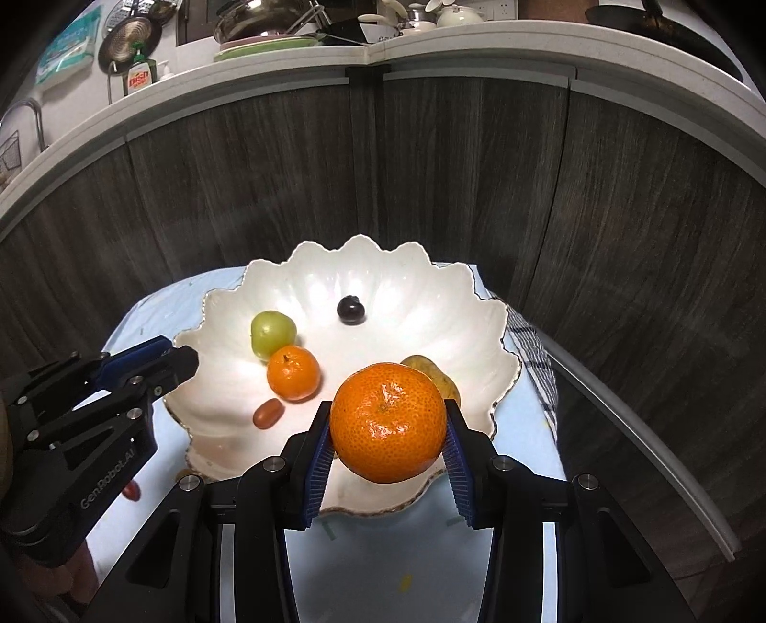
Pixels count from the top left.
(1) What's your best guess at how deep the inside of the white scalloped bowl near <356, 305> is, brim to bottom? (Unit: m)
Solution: 0.060 metres
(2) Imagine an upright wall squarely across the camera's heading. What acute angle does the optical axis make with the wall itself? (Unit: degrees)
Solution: 47 degrees
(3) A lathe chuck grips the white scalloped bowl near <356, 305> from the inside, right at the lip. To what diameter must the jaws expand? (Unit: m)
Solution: 0.272 metres
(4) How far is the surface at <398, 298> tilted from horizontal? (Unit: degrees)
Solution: 41 degrees
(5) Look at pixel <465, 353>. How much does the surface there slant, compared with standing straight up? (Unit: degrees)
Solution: 42 degrees
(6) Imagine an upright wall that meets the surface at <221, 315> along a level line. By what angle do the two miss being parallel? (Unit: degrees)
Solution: 30 degrees
